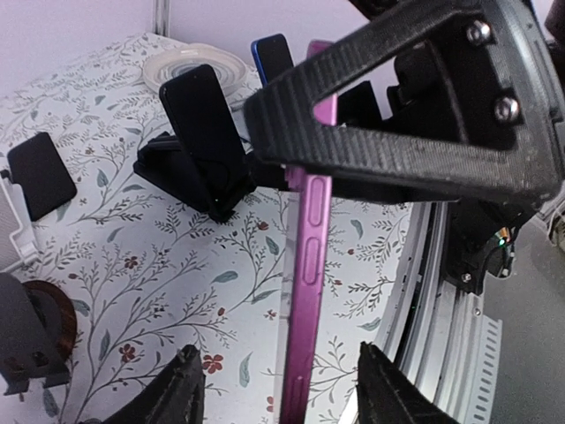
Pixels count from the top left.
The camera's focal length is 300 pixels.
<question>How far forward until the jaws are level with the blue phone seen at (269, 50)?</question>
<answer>Roughly 31.3 cm</answer>
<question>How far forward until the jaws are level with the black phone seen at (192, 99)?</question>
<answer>Roughly 20.9 cm</answer>
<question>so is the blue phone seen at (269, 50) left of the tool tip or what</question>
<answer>Yes</answer>
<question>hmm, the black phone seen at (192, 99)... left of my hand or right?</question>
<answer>Left</answer>
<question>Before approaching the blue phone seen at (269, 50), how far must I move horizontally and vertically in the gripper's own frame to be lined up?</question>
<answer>Left by 1.4 cm; up by 11.6 cm</answer>
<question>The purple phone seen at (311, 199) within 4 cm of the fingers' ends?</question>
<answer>No</answer>
